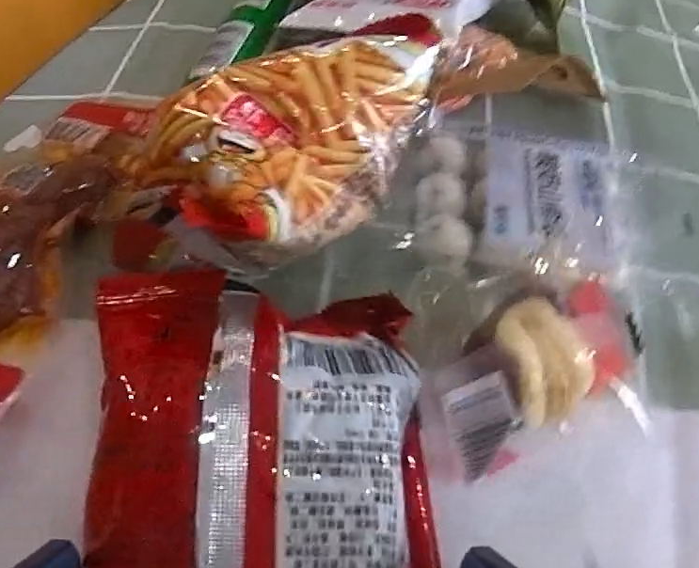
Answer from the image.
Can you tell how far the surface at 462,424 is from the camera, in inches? The depth is 6.1 inches.
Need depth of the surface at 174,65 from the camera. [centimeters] 26.6 centimeters, roughly.
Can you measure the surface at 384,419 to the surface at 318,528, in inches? About 1.0 inches apart.
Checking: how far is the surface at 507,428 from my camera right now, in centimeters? It's roughly 16.1 centimeters from the lens.
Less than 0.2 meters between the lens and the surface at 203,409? Yes.
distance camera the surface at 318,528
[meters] 0.124 meters from the camera.
